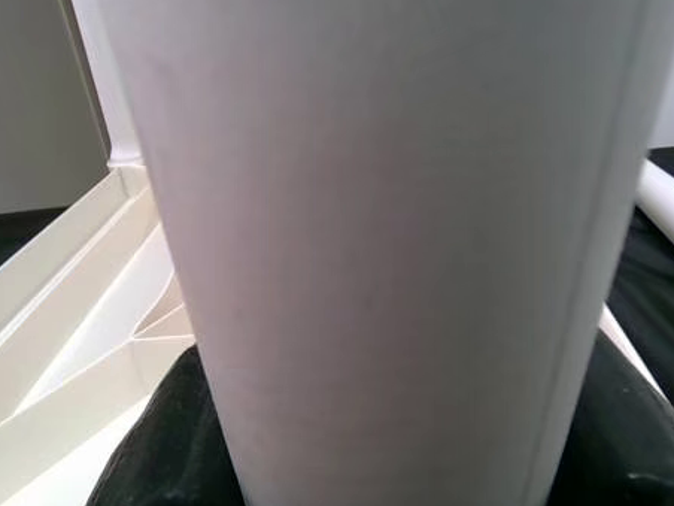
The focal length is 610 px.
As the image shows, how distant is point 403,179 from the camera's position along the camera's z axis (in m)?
0.048

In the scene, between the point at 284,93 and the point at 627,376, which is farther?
the point at 627,376

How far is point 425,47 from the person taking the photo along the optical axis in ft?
0.142

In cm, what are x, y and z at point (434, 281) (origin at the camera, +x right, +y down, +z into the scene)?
(0.8, 0.2, 5.2)

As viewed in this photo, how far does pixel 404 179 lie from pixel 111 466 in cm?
4.3

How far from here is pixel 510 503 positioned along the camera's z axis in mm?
57

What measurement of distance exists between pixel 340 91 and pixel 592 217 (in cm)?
2.6

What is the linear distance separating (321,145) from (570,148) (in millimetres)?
20

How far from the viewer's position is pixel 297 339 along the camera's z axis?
2.07 inches

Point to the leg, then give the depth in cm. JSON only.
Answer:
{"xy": [385, 224], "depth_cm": 5.0}

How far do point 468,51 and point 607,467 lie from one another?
0.132ft

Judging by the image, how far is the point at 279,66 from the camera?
45mm

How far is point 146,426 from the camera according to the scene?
6.5 cm

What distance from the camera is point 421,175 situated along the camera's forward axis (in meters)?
0.048

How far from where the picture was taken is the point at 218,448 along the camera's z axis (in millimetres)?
61

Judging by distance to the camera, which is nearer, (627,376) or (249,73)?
(249,73)

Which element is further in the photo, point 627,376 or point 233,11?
point 627,376

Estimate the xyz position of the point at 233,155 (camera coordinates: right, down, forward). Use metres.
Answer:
(-0.008, -0.008, 0.050)
